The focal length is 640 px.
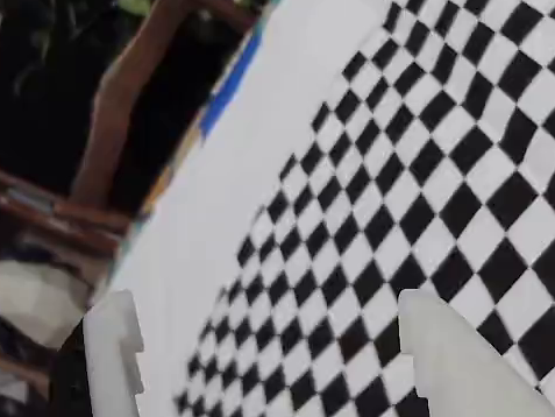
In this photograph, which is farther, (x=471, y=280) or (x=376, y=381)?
(x=376, y=381)

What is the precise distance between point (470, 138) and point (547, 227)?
0.07 metres

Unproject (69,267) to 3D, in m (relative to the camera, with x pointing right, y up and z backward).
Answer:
(-0.534, -0.149, -1.529)

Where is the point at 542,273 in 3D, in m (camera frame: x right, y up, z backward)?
(0.094, -0.023, -0.212)

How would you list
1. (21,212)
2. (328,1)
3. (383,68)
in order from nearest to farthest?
(383,68) → (328,1) → (21,212)

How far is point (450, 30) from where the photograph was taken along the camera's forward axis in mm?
314

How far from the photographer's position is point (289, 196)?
411 millimetres

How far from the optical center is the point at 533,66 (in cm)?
24.8

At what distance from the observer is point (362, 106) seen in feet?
1.23

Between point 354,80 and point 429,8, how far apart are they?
71 millimetres

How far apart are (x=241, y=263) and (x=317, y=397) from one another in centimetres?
15.2

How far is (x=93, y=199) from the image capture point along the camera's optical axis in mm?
831

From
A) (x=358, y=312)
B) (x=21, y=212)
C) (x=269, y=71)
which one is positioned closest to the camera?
(x=358, y=312)

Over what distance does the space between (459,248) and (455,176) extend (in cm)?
3.6

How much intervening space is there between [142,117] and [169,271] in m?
0.39

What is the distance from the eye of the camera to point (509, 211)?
0.24m

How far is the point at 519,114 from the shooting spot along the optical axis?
9.74 inches

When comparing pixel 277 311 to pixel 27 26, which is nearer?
pixel 277 311

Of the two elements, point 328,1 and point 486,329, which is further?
point 328,1

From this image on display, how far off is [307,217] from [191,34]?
699mm

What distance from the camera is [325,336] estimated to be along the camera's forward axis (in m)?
0.32

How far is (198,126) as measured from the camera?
0.65m

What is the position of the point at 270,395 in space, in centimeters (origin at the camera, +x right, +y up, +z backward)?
(-0.5, -10.2, -33.7)
